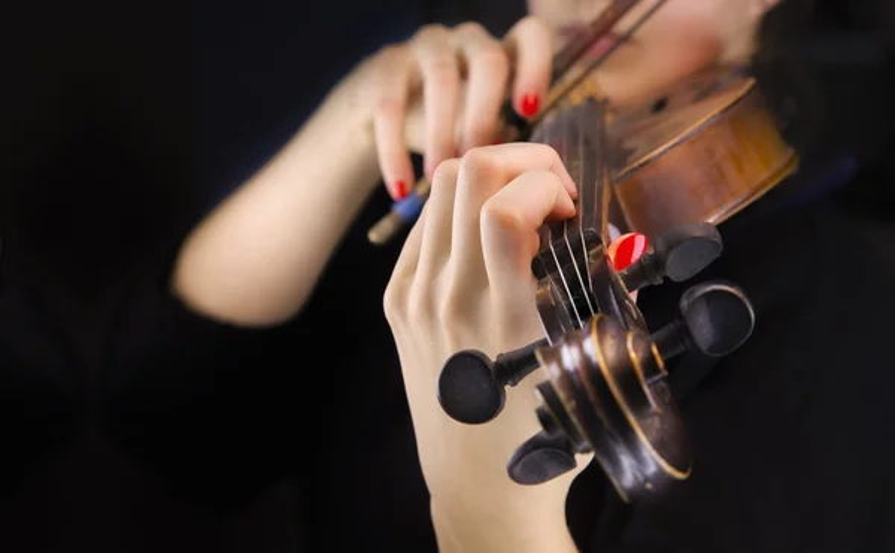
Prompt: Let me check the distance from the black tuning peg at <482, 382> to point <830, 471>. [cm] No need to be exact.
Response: 18cm.

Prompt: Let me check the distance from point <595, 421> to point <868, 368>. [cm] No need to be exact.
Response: 22cm.

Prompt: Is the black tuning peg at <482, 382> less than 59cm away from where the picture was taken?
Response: Yes.

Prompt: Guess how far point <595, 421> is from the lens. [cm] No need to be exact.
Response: 34cm.

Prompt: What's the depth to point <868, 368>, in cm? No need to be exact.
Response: 51cm.

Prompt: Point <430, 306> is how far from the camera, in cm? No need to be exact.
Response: 44cm.

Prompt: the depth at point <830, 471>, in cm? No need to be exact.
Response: 47cm.

